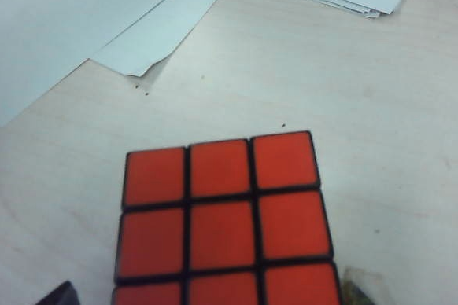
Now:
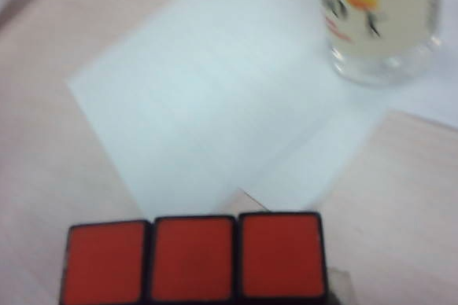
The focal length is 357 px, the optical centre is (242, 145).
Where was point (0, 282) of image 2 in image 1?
out of view
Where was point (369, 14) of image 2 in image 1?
out of view
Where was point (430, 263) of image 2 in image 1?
[262, 93]
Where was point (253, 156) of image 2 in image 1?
[103, 28]
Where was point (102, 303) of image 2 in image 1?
on the gripper
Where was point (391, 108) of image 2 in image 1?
out of view
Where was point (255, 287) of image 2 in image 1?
moved
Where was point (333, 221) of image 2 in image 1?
[181, 73]
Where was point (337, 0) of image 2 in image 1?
out of view
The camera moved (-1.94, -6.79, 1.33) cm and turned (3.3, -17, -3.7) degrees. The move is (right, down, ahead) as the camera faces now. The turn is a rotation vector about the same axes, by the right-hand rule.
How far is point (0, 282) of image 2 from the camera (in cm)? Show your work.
Match in image 1: out of view, so can't triangulate
Estimated depth ≈ 24.0 cm
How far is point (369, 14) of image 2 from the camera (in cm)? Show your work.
Match in image 1: out of view, so can't triangulate
Estimated depth ≈ 17.7 cm
